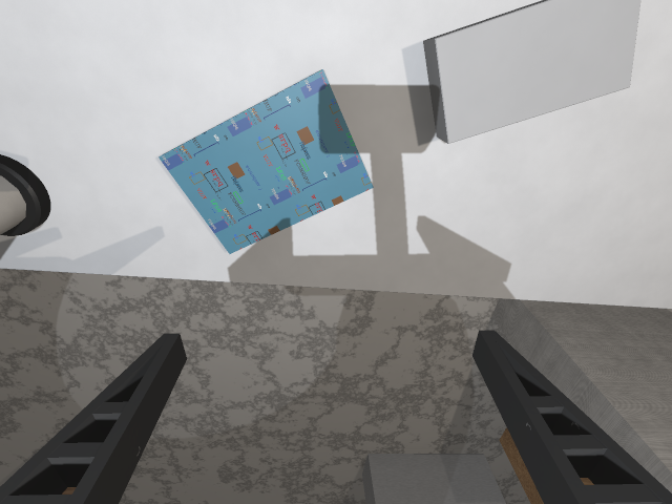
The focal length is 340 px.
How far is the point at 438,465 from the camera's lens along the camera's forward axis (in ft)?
5.975

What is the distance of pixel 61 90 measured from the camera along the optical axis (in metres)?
0.337

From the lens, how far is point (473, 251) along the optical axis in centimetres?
46.2

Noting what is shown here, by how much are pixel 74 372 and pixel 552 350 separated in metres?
1.801

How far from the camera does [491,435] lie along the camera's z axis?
6.013 ft

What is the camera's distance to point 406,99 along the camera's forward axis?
362 mm

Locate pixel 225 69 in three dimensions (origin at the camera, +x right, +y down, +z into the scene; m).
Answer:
(-0.109, -0.180, 0.337)

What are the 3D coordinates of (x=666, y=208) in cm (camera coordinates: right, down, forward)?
(43.5, -5.7, 44.9)

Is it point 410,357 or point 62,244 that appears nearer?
point 62,244

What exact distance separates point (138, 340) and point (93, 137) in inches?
47.88

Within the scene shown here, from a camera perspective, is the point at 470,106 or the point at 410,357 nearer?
the point at 470,106

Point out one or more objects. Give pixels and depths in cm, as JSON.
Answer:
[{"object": "box", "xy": [529, 63], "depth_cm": 31.9}, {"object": "book", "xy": [271, 165], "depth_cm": 37.4}]

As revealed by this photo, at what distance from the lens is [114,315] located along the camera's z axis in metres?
1.282

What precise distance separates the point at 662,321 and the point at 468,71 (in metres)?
1.452

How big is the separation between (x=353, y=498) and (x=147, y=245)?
2236 millimetres

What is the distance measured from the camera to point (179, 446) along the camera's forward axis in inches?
66.80

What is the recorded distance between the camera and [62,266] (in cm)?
43.0

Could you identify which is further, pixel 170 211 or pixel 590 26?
pixel 170 211
